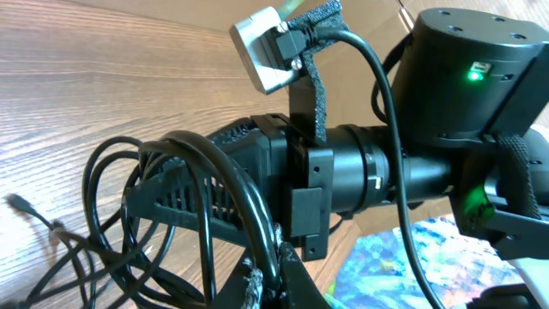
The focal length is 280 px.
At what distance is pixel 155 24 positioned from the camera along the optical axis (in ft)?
2.178

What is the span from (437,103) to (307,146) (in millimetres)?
74

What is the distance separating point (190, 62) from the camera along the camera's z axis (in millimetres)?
702

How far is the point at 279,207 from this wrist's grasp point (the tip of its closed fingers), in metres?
0.057

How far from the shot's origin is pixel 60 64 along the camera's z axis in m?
0.460

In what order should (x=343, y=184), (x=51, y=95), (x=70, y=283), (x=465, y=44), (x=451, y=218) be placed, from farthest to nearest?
(x=451, y=218) > (x=51, y=95) > (x=70, y=283) > (x=343, y=184) > (x=465, y=44)

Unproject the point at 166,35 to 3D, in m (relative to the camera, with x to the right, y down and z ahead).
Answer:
(-0.266, -0.292, 0.678)

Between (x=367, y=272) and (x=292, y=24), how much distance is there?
108.6cm

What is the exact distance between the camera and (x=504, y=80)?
0.137 metres

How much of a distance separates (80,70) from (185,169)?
47.5cm

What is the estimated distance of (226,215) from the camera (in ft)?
0.497

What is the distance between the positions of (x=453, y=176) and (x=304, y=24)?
0.450ft

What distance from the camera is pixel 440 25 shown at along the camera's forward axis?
5.43 inches

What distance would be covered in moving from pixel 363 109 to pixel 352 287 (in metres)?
0.696

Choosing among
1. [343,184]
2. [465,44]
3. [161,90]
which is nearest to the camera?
[465,44]

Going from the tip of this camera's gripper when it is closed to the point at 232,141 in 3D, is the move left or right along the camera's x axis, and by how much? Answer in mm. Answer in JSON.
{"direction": "left", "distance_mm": 23}

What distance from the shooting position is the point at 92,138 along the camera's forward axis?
450mm

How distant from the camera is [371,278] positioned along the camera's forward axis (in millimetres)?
1037

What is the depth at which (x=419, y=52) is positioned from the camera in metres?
0.144

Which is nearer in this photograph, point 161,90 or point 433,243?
point 161,90

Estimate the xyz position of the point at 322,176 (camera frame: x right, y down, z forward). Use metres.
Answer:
(0.023, 0.011, 0.137)

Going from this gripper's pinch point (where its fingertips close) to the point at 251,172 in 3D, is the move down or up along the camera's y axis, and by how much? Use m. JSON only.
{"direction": "up", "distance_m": 0.024}

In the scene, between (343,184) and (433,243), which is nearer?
(343,184)

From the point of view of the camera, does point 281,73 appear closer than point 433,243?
Yes

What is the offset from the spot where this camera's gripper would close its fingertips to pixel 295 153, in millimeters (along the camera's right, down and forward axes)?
(11, -35, 47)

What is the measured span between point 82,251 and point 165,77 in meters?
0.390

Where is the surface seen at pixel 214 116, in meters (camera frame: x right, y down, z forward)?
(-0.149, -0.095, 0.686)
